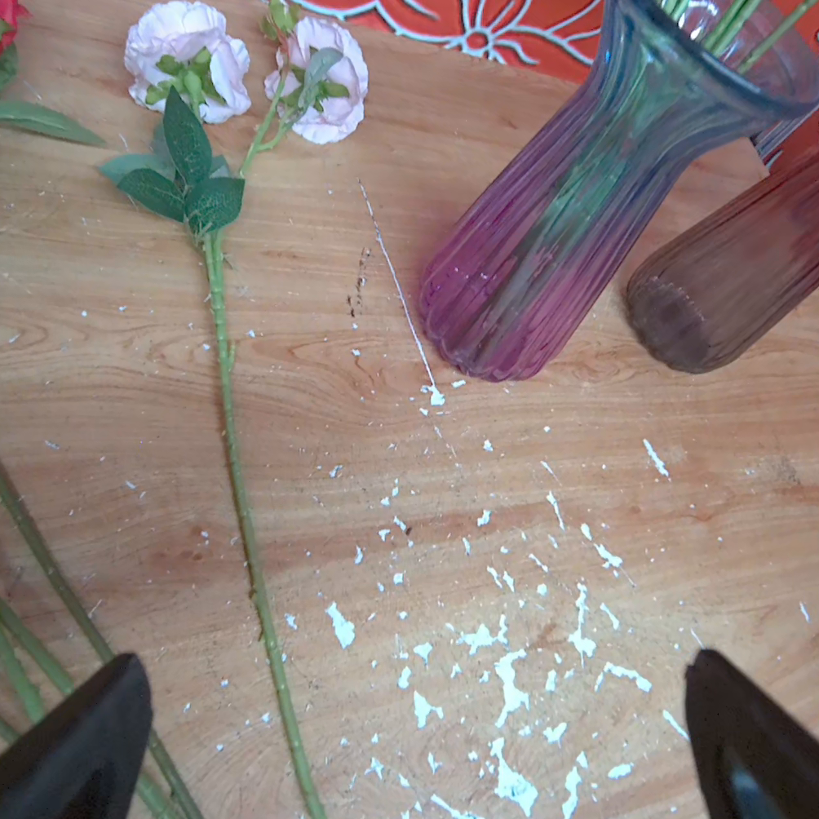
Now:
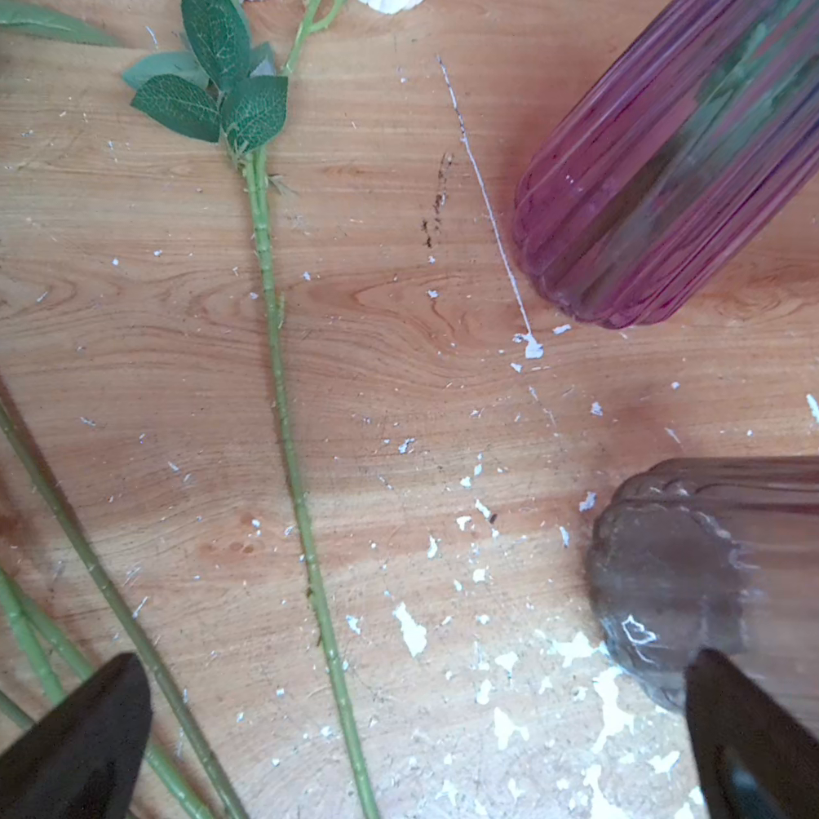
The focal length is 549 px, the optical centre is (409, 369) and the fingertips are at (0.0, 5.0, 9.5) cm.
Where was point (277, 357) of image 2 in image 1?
[227, 395]
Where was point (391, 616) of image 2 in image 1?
[324, 613]
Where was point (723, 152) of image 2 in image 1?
[562, 254]
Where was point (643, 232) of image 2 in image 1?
[513, 310]
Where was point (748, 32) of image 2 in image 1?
[567, 172]
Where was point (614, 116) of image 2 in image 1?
[486, 226]
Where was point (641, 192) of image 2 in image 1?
[507, 280]
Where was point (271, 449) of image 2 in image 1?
[219, 471]
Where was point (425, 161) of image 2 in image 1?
[348, 252]
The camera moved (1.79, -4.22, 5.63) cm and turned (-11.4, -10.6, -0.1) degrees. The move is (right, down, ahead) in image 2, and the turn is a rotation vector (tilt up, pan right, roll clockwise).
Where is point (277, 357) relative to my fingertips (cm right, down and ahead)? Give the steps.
In image 1: (227, 395)
Lens distortion: small
With the camera's turn undone = (227, 395) rotated by (11.4, 10.6, 0.1) degrees = (333, 286)
Disparity in y = 286 − 357 = -71 px
Pixels from centre = 286 − 369 = -83 px
Depth = (focal length × move down − pixels from centre × move ahead) / disparity = (549 × (-4.22) − (-83) × 5.63) / (-71) = (-2316.78 − (-467.29)) / (-71) = -1849.49 / (-71) = 26.0 cm
Right of the camera = (x − centre x) × depth / focal length = (277 − 409) × 26.0 / 549 = -6.3 cm
Down from the camera = (y − centre y) × depth / focal length = (357 − 369) × 26.0 / 549 = -0.6 cm
Offset = (right, down, depth) − fingertips = (-6.3, -0.6, 26.0) − (0.0, 5.0, 9.5) = (-6.3, -5.6, 16.5) cm
Between the fingers? no
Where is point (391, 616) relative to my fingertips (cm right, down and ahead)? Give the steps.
In image 1: (324, 613)
Lens distortion: small
With the camera's turn undone = (324, 613) rotated by (11.4, 10.6, 0.1) degrees = (428, 489)
Disparity in y = 489 − 616 = -127 px
Pixels from centre = 489 − 369 = 120 px
Depth = (focal length × move down − pixels from centre × move ahead) / disparity = (549 × (-4.22) − 120 × 5.63) / (-127) = (-2316.78 − 675.6) / (-127) = -2992.38 / (-127) = 23.6 cm
Right of the camera ≈ -0.8 cm
Down from the camera ≈ 10.0 cm
Offset = (right, down, depth) − fingertips = (-0.8, 10.0, 23.6) − (0.0, 5.0, 9.5) = (-0.8, 5.0, 14.1) cm
Between the fingers? no
